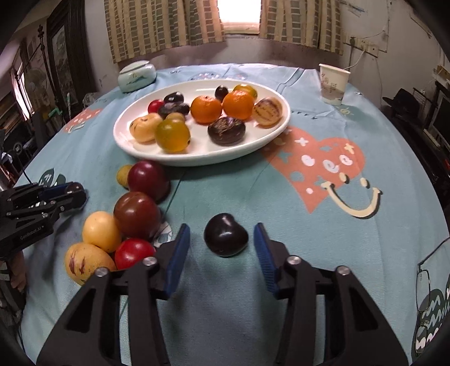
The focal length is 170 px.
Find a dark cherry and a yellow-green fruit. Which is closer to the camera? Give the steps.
Dark cherry: pixel (224, 235), depth ≈ 11.0 cm
Yellow-green fruit: pixel (122, 173), depth ≈ 16.2 cm
Depths: 11.0 < 16.2
Closer to the camera: dark cherry
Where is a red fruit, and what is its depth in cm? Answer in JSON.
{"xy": [133, 249], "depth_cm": 10.1}
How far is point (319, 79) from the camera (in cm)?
38.4
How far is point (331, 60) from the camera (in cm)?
67.3
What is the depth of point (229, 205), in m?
0.150
